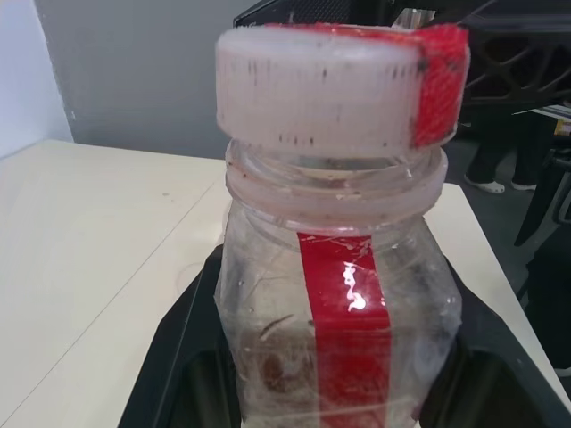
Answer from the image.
- Point 241,389 nearer to the lens than point 36,359? Reply YES or NO.
- YES
- Estimate the distance that separates point 66,367 and point 368,391. Tell me briefly.
- In the real scene, point 66,367 and point 368,391 are separated by 28.8 centimetres, point to point.
- Do you think point 476,226 or point 66,367 is closer to the camera? Tell me briefly.
- For point 476,226 versus point 66,367, closer to the camera is point 66,367.
- Measure how far point 36,359 and point 501,337 are from each other. Tell me briefly.
- The actual distance between point 36,359 and point 501,337 is close to 32.7 centimetres.
